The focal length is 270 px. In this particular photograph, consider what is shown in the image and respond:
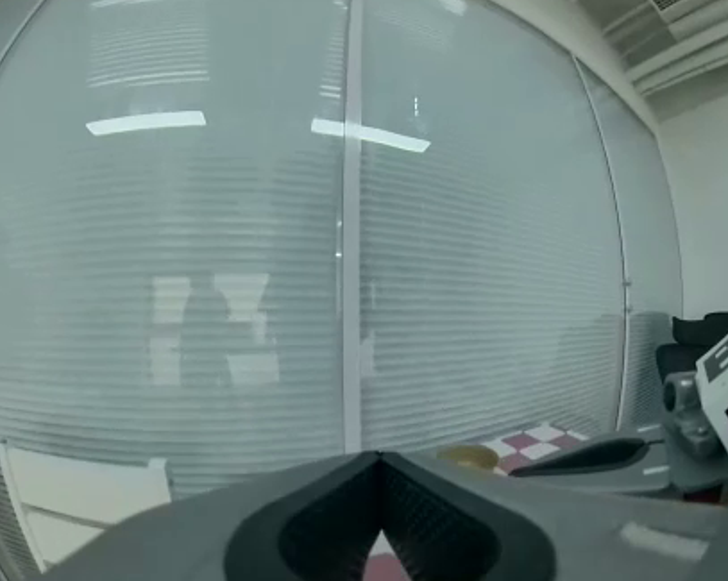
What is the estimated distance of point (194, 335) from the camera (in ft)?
1.35

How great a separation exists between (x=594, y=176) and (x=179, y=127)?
125.7cm

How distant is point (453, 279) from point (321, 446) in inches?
17.11

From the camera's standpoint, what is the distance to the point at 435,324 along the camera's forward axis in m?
0.55

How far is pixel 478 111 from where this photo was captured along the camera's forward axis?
0.64 metres

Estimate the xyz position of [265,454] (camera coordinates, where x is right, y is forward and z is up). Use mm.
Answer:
(-183, 425, -297)

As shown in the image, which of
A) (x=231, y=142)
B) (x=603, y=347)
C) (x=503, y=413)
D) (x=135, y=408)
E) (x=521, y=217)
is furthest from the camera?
(x=603, y=347)

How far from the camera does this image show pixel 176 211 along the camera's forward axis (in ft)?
1.37

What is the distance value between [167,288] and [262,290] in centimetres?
16.5

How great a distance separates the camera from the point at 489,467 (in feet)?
1.27

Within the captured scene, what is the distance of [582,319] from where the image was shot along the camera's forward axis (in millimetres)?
692

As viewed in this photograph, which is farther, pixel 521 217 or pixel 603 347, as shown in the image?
pixel 603 347

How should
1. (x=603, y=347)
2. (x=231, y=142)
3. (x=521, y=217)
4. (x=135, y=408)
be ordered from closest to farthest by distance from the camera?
(x=135, y=408) → (x=231, y=142) → (x=521, y=217) → (x=603, y=347)

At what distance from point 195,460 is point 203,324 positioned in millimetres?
250

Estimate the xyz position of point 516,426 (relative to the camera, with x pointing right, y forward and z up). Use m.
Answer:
(0.395, 0.586, -0.348)

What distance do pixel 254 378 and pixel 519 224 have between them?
708 millimetres

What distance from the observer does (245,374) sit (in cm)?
43.2

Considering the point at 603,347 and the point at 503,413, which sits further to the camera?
the point at 603,347

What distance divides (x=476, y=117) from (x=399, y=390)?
0.72m

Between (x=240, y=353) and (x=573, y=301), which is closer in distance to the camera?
(x=240, y=353)

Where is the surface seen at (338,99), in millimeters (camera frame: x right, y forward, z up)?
(-56, 520, 410)

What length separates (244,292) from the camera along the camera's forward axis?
443 millimetres

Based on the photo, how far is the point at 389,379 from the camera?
50.8 centimetres
